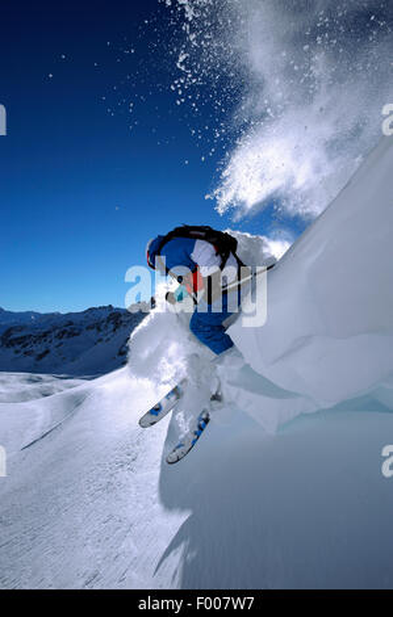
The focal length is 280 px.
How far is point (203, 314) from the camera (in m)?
2.393
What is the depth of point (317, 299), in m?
1.314
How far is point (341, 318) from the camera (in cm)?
128.4
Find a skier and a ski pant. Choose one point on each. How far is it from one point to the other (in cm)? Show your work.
Skier: at (201, 277), depth ≈ 244.6 cm
Ski pant: at (212, 324), depth ≈ 236.5 cm
Difference in the image plane ≈ 41.3 cm
Depth difference = 244.6 - 236.5 = 8.1 cm
Total distance = √(difference in the image plane² + depth difference²) = √(41.3² + 8.1²) = 42.1 cm
